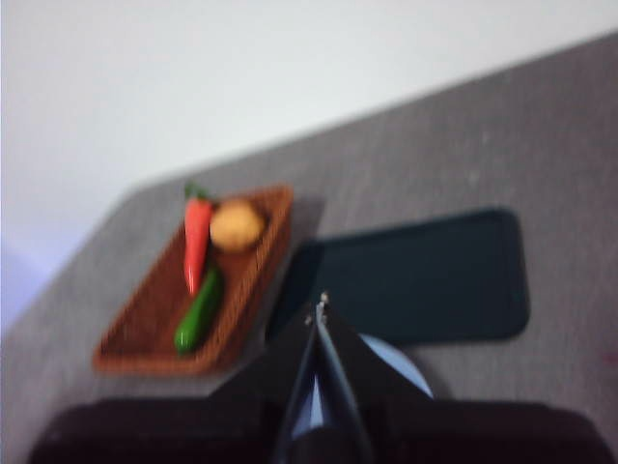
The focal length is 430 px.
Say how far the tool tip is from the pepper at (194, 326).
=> 40.4 cm
